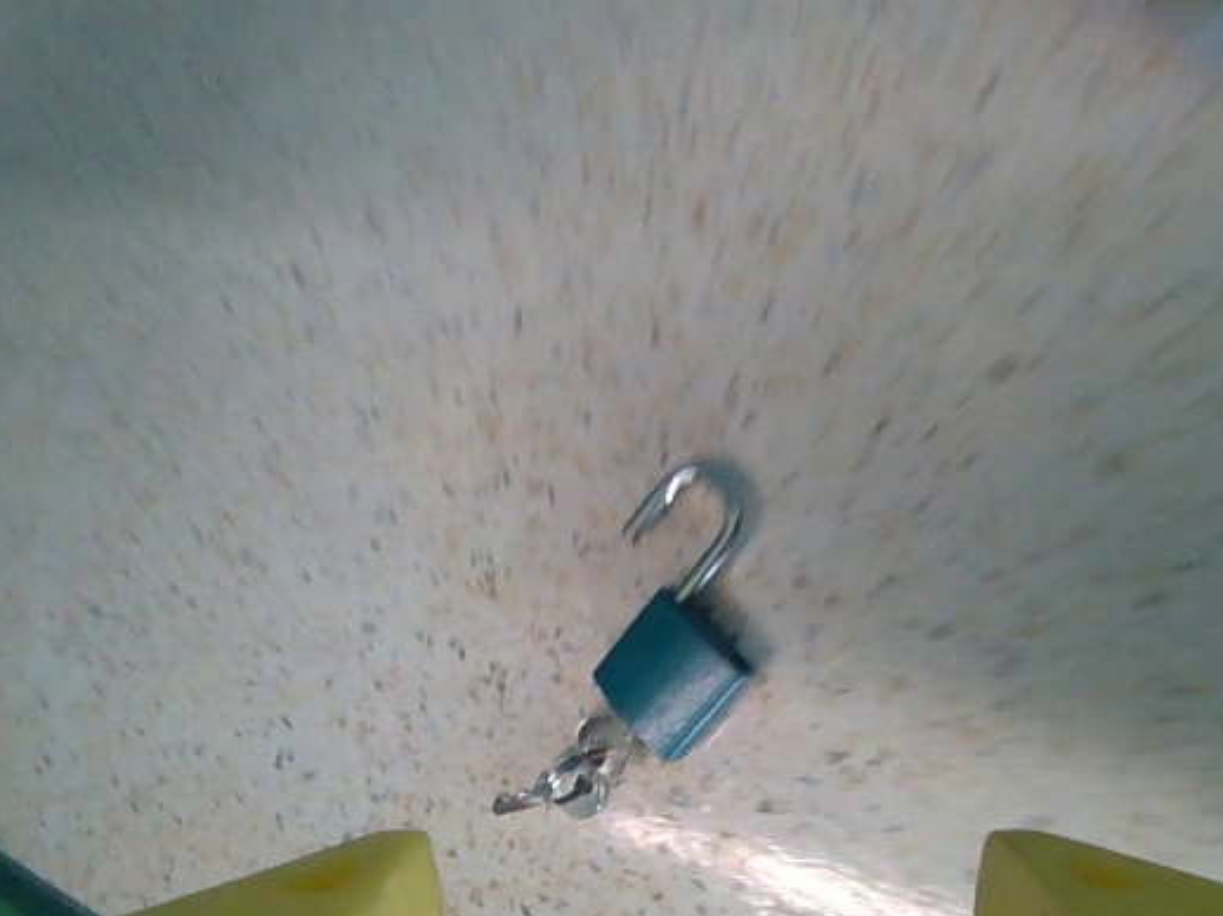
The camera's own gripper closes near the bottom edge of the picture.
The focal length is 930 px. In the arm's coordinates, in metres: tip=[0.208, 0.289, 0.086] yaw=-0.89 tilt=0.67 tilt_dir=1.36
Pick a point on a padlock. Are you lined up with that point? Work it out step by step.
Padlock: at (674, 676)
Going straight down, the gripper lands at: (909, 748)
Gap right in the image: about -0.041 m
Gap up in the image: about 0.013 m
Image right, in the arm's axes = (cos(yaw), sin(yaw)) = (cos(-0.89), sin(-0.89)) = (0.629, -0.777)
Image up, in the arm's axes = (-sin(yaw), cos(yaw)) = (0.777, 0.629)
Move = gap right * image right + gap up * image up = -0.041 * (0.629, -0.777) + 0.013 * (0.777, 0.629) = (-0.016, 0.040) m
Goal = tip + move = (0.208, 0.289) + (-0.016, 0.040) = (0.192, 0.329) m
Length of the move = sqrt((-0.016)^2 + 0.040^2) = 0.043 m
Lined up (within 0.02 m)? 0.043 >= 0.02, so no
